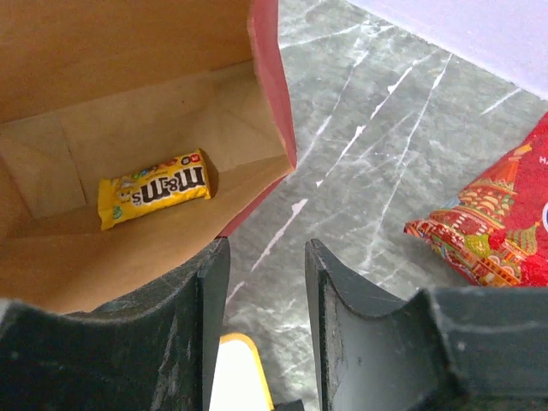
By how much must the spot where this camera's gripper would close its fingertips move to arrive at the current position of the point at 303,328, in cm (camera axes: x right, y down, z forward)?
(2.6, 10.8, 18.4)

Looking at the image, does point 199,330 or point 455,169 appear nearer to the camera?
point 199,330

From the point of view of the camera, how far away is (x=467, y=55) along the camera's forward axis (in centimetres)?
42.5

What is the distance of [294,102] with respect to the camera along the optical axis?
0.421 meters

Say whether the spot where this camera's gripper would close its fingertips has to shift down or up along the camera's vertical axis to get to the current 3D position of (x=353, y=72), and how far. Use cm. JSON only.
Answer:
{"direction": "up", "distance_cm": 18.4}

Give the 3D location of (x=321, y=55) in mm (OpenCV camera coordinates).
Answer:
(54, -194, 441)

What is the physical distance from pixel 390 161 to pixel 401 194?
42mm

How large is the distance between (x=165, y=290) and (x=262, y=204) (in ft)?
0.964

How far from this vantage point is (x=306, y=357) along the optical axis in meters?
0.325

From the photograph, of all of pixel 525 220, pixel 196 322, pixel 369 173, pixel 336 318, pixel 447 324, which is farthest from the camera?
pixel 369 173

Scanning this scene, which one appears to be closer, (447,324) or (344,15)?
(447,324)

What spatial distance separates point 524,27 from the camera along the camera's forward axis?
0.362 meters

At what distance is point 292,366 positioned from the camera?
12.71 inches

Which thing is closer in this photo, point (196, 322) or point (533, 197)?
point (196, 322)

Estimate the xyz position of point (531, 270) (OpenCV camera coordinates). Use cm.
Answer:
(20.7, 5.5, 27.4)

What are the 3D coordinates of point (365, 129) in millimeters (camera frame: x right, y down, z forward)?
(101, -87, 401)

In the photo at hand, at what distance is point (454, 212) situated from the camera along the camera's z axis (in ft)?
1.036

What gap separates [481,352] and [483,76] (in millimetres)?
482

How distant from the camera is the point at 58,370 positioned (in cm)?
4.0

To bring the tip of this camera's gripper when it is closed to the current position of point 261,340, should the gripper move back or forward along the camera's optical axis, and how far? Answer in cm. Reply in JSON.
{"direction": "forward", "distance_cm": 18.3}

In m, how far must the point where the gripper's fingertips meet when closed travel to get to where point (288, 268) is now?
0.211

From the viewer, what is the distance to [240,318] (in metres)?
0.341

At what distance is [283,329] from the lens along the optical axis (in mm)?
335

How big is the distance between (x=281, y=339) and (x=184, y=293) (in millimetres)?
272

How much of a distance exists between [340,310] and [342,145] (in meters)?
0.345

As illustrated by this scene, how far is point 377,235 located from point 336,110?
0.528ft

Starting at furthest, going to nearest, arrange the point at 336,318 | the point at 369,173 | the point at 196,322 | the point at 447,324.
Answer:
the point at 369,173
the point at 196,322
the point at 336,318
the point at 447,324
